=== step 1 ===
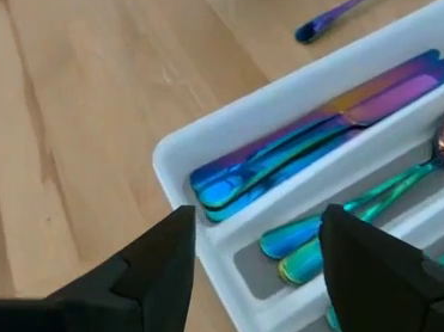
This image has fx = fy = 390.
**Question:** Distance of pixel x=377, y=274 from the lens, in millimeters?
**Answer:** ~73 millimeters

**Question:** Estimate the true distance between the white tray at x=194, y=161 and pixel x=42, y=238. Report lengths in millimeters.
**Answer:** ~120 millimeters

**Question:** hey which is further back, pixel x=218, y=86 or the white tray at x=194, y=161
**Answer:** pixel x=218, y=86

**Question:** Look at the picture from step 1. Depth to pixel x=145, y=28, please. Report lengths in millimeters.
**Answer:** ~375 millimeters

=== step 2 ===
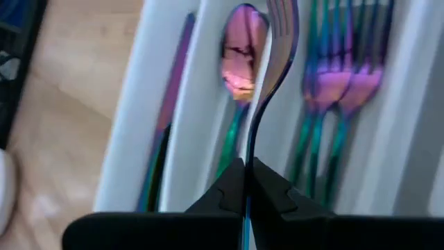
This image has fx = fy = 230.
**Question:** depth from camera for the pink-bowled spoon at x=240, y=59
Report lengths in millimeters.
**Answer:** ~148 millimeters

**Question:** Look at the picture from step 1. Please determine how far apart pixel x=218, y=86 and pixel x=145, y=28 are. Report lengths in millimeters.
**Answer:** ~110 millimeters

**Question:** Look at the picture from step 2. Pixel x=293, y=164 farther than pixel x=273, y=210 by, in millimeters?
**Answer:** ~79 millimeters

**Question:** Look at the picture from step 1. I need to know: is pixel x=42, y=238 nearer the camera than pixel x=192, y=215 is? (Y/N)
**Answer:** N

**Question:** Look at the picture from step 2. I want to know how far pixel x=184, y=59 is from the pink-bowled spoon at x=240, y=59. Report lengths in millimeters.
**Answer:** ~73 millimeters

